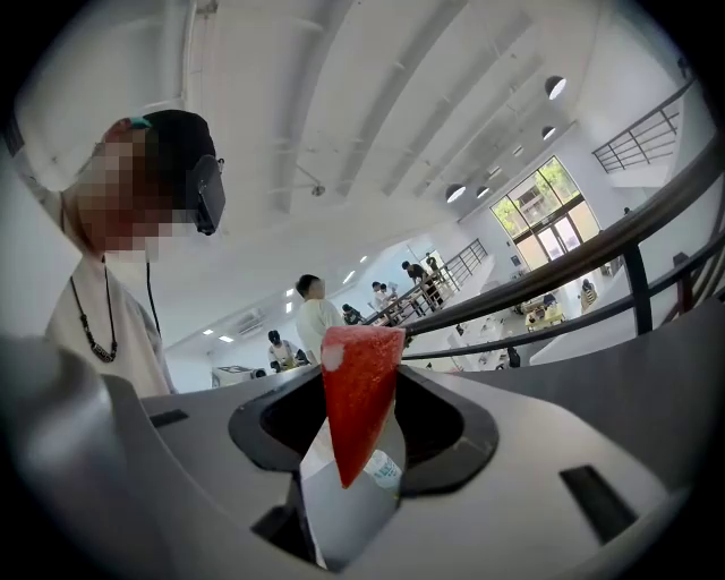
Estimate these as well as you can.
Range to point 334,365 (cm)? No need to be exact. Approx. 8cm.
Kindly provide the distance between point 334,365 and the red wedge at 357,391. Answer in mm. Approx. 19mm.
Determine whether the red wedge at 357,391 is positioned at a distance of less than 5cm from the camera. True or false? False.
